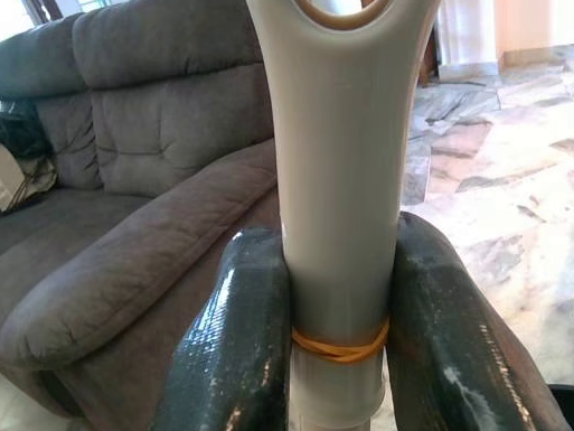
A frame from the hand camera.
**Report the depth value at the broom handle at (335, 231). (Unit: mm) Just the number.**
72

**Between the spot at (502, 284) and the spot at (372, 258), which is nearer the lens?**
spot at (372, 258)

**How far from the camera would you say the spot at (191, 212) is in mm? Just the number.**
860

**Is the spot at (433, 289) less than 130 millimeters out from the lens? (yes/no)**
yes

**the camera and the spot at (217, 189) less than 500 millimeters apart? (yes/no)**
no

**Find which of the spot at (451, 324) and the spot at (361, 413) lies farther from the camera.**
spot at (361, 413)

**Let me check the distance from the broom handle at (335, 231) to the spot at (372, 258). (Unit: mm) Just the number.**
9

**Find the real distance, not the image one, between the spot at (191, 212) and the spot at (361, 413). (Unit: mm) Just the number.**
789

